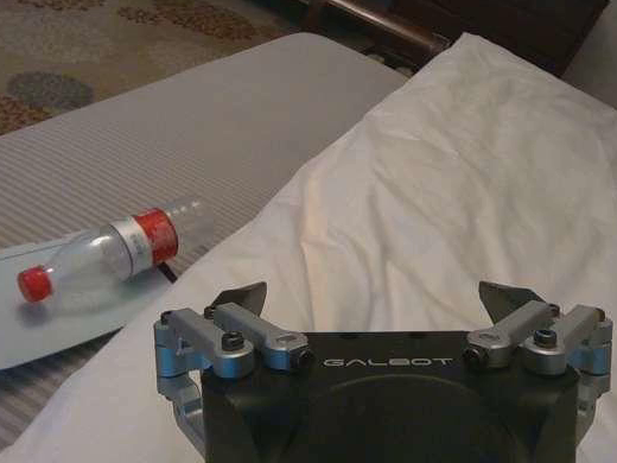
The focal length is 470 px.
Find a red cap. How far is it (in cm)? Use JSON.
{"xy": [33, 281], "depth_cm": 43.0}
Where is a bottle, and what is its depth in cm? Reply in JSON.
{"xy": [110, 254], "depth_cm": 47.8}
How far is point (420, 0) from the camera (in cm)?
280.6
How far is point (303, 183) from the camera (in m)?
0.560
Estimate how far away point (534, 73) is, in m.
1.359
